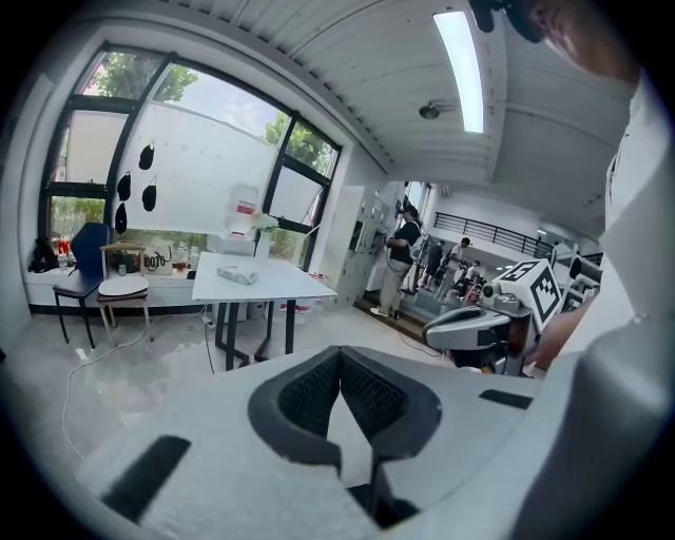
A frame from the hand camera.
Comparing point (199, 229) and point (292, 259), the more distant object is point (292, 259).
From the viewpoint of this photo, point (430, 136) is 1.8 m away.
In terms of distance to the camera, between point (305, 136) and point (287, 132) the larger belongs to point (305, 136).
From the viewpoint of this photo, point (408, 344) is 1.9 m away.
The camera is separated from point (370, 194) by 2.2 m.
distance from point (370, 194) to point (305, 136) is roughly 1.3 m
